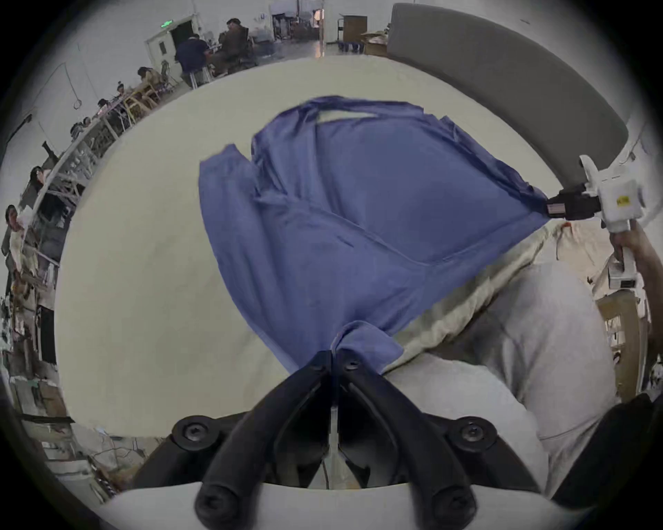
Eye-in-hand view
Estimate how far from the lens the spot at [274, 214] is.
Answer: Approx. 10.6 inches.
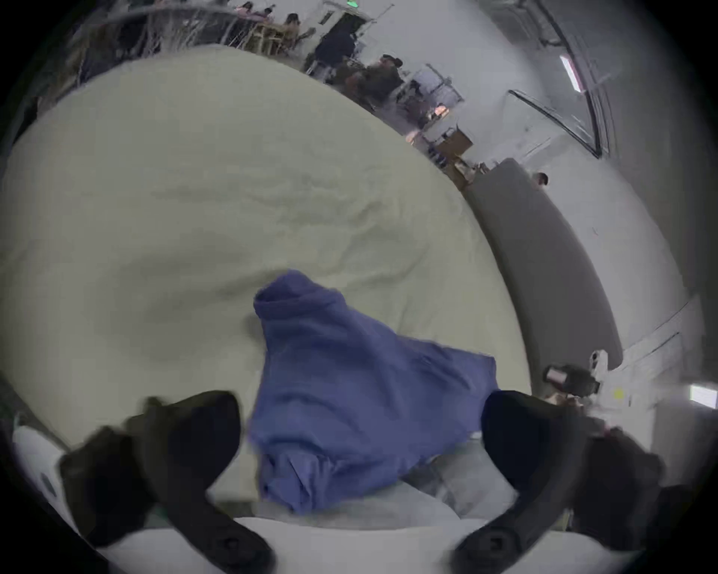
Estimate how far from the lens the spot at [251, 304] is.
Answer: Approx. 8.0 inches.
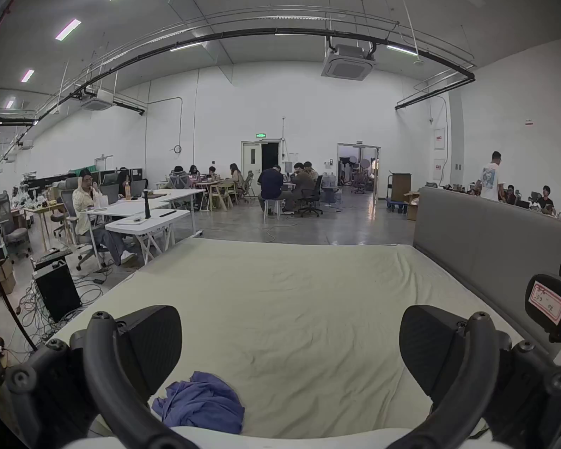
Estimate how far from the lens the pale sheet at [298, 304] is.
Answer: Approx. 34.5 inches.
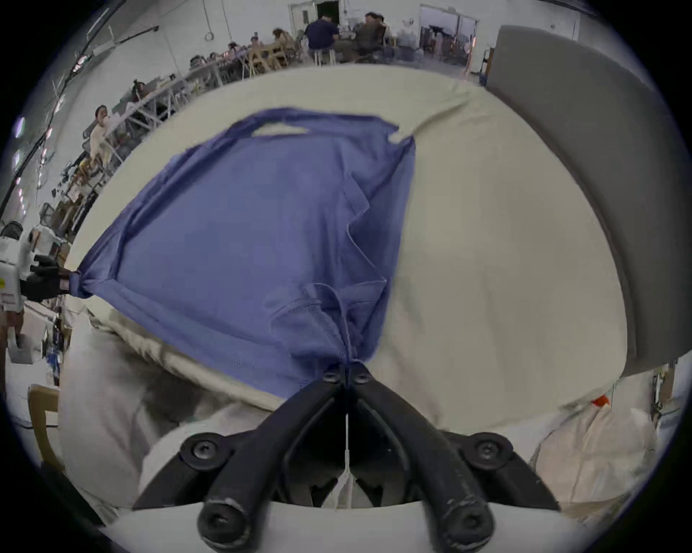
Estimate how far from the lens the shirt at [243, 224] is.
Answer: Approx. 8.1 inches.
